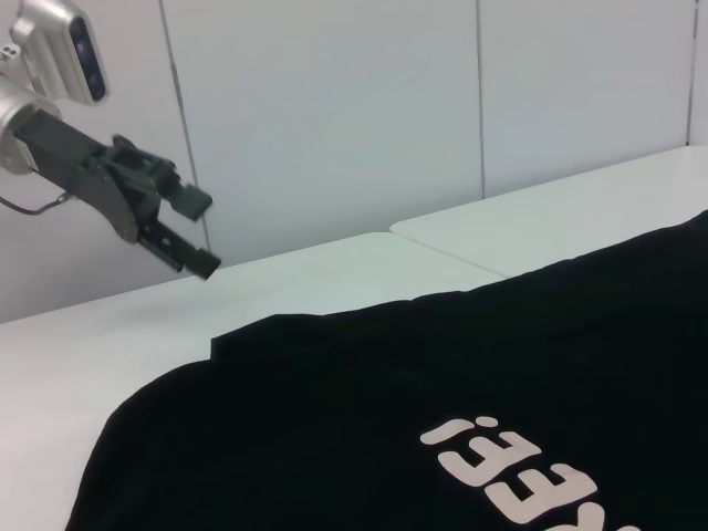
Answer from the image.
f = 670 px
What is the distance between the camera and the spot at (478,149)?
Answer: About 94 cm.
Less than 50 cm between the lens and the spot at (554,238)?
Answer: No.
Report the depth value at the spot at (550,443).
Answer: About 39 cm.
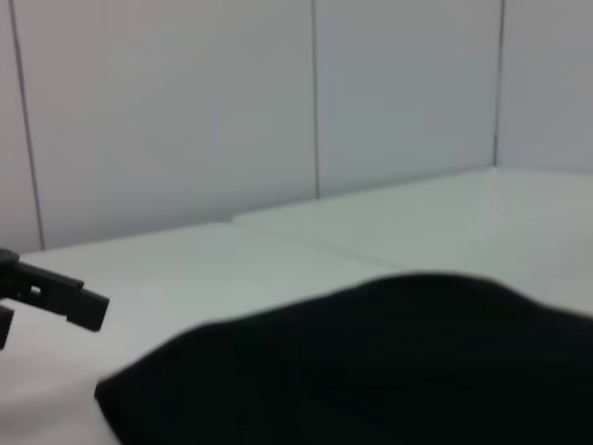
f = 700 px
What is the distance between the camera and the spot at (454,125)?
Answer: About 118 cm.
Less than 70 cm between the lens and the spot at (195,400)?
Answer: Yes.
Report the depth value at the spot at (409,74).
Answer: About 111 cm.
